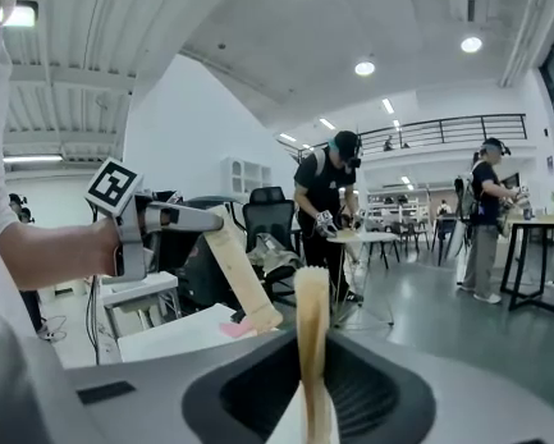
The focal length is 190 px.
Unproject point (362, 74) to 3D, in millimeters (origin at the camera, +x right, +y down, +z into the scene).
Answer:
(2416, -4643, 4846)

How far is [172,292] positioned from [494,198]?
2.577m

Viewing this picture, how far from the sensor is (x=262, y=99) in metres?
7.009

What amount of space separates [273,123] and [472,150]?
7.049m

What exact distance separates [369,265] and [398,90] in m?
5.863

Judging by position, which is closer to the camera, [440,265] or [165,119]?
[440,265]

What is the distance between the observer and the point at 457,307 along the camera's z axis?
107.3 cm

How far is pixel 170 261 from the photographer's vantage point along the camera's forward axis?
0.281 metres

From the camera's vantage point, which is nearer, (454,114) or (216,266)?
(216,266)

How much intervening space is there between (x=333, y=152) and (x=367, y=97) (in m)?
6.140

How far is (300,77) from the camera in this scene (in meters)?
5.713

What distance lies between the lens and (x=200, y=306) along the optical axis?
1.590 m

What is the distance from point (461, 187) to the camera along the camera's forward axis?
1.220 meters

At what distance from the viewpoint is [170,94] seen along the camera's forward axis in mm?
2562

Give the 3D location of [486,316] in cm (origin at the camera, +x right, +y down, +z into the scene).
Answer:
(155.2, 70.5, 81.9)

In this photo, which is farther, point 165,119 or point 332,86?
point 332,86

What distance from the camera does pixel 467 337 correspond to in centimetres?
72.8
